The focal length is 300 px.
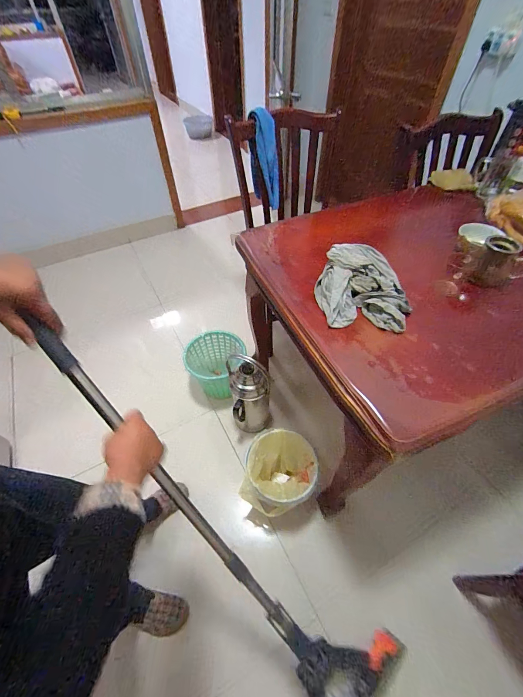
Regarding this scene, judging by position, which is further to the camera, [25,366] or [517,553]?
[25,366]

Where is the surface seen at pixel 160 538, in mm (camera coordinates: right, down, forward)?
(-390, 735, 1145)

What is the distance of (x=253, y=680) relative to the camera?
86.4 cm

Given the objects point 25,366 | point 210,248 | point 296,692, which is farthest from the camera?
point 210,248

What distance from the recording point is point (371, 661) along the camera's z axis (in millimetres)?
784

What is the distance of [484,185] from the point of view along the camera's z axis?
104.6cm

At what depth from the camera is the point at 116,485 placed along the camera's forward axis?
1.186ft

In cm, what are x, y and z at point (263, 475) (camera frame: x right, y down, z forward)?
(0.9, 46.1, 107.1)

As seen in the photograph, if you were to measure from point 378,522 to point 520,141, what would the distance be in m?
1.40

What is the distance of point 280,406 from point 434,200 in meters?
1.07

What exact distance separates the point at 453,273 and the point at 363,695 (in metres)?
1.10

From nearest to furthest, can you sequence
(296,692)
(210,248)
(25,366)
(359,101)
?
(296,692)
(359,101)
(25,366)
(210,248)

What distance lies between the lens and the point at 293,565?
3.400 ft

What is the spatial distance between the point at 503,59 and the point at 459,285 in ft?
4.14

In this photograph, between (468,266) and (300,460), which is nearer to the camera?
(468,266)

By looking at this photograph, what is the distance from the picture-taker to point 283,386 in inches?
57.50

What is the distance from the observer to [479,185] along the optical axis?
1.06 m

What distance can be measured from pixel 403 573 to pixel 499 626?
10.36 inches

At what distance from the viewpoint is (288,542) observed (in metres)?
1.09

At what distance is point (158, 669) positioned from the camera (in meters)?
0.89

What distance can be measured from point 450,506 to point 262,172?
1576 mm

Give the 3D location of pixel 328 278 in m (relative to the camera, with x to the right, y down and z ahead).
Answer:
(0.165, -0.172, 0.729)

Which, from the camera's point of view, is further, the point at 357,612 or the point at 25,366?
the point at 25,366
